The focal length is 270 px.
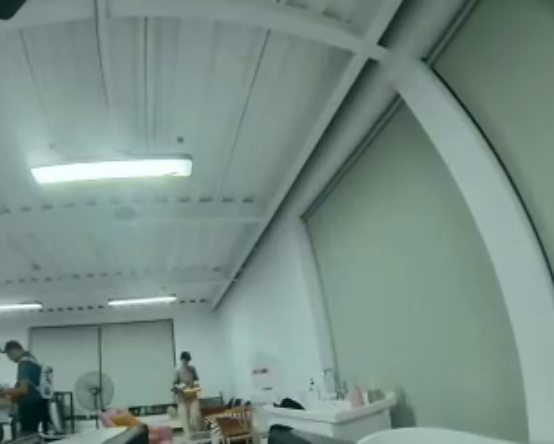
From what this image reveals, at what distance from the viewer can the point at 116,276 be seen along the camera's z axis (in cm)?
389.0

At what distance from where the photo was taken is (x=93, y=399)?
3621 millimetres

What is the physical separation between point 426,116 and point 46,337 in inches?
252.53

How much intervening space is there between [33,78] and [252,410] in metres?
3.83

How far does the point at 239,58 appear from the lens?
1.77 meters

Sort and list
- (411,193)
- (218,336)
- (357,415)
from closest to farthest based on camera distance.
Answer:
1. (357,415)
2. (411,193)
3. (218,336)

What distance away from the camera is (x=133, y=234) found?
3.12 m

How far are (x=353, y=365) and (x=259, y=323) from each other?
176.6 cm

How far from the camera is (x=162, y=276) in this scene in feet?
13.67

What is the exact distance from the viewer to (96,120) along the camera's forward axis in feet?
5.78

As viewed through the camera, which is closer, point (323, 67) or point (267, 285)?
point (323, 67)

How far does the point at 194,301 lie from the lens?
5.28 metres

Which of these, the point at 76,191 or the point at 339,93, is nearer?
the point at 339,93

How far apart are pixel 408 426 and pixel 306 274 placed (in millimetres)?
1575

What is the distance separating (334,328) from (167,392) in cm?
392.7

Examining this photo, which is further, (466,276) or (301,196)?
(301,196)

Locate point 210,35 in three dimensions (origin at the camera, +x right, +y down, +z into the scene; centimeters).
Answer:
(-34.8, -117.2, 158.3)

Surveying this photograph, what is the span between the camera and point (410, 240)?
1785 millimetres

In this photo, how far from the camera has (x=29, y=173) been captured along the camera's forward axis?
1.85m

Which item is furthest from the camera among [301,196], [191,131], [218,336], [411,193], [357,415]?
[218,336]

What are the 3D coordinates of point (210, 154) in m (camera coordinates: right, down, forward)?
(-0.567, -0.610, 2.426)

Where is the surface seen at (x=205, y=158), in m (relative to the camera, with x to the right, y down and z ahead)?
(-0.620, -0.584, 2.435)

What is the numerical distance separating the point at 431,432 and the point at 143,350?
16.508 feet
